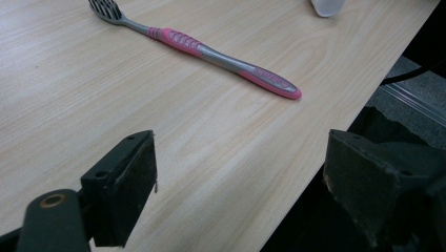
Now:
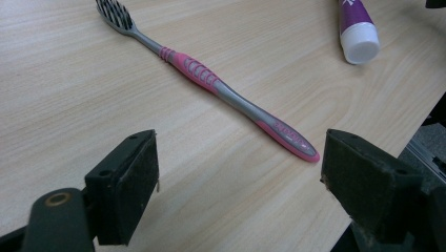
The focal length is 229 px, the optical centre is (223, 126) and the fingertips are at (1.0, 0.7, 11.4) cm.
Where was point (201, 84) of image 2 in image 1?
[186, 51]
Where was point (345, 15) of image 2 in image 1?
out of view
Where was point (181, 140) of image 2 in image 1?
[176, 96]
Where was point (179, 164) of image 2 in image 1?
[177, 114]
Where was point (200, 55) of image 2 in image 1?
[184, 30]
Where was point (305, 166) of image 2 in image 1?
[290, 103]
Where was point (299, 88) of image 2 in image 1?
[276, 44]
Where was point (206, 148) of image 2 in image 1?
[199, 100]
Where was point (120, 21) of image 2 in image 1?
[110, 12]
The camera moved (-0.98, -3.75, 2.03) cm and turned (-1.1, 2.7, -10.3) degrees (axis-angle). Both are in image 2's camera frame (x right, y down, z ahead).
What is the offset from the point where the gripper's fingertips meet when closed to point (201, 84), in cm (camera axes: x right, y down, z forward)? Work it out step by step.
Same point in image 1: (186, 51)
Lens distortion: small
Corrected for the turn = (186, 51) rotated by (1.1, -2.7, 10.3) degrees = (189, 39)
Disparity in y = 39 - 84 = -45 px
Pixels from centre = 39 - 126 = -87 px
Depth = (focal length * move down - pixels from centre * move ahead) / disparity = (229 * (-3.75) - (-87) * 2.03) / (-45) = (-858.75 - (-176.61)) / (-45) = -682.14 / (-45) = 15.2 cm
Right of the camera = (x - centre x) * depth / focal length = (201 - 223) * 15.2 / 229 = -1.5 cm
Down from the camera = (y - centre y) * depth / focal length = (84 - 126) * 15.2 / 229 = -2.8 cm
Offset = (right, down, depth) - fingertips = (-1.5, -2.8, 15.2) - (1.0, 0.7, 11.4) = (-2.5, -3.5, 3.8) cm
Is that point where the fingertips would close? no
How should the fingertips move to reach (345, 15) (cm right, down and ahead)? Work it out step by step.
Same point in image 1: out of view, so can't triangulate
Estimated depth: about 21.3 cm
Right of the camera: about 11.5 cm
Down from the camera: about -10.5 cm
Offset = (right, down, depth) - fingertips = (11.5, -10.5, 21.3) - (1.0, 0.7, 11.4) = (10.5, -11.2, 9.9) cm
Is that point where the fingertips would close? no
